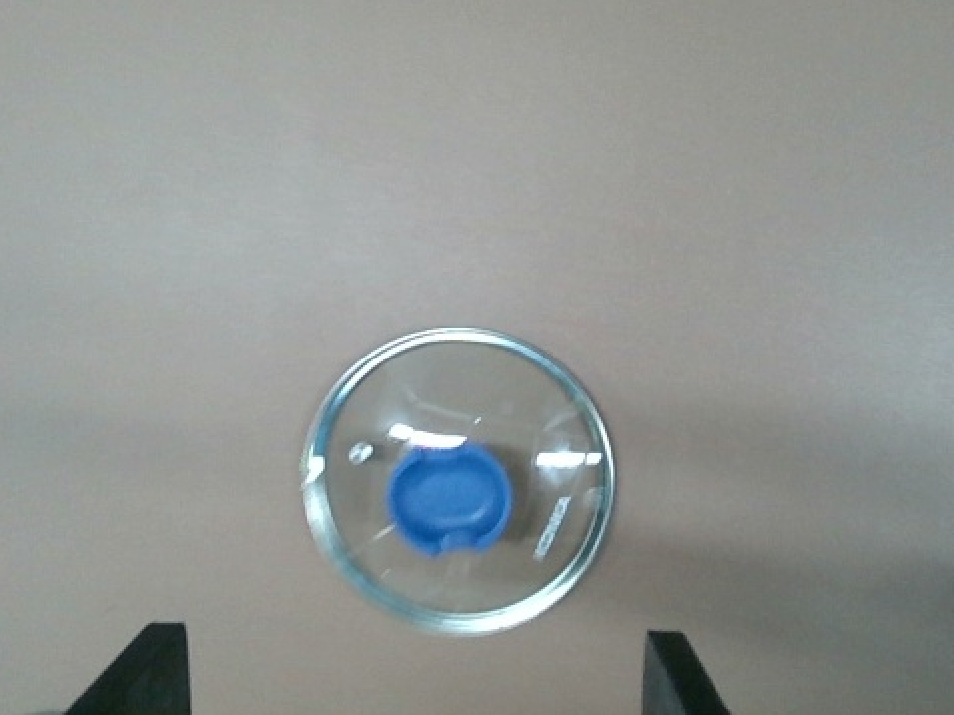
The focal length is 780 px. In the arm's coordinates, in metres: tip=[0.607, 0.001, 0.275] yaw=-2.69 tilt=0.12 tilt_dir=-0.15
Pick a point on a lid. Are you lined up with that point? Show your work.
Lid: pixel (460, 480)
Going straight down, the gripper lands at: (489, 496)
Gap right in the image ≈ -0.015 m
Gap up in the image ≈ 0.008 m
Image right, in the arm's axes = (cos(yaw), sin(yaw)) = (cos(-2.69), sin(-2.69)) = (-0.900, -0.436)
Image up, in the arm's axes = (-sin(yaw), cos(yaw)) = (0.436, -0.900)
Move = gap right × image right + gap up × image up = -0.015 × (-0.900, -0.436) + 0.008 × (0.436, -0.900) = (0.017, -0.001) m
Goal = tip + move = (0.607, 0.001) + (0.017, -0.001) = (0.624, 0.000) m
Distance to move = √(0.017² + (-0.001)²) = 0.017 m
Lined up (within 0.02 m)? 0.017 < 0.02, so yes
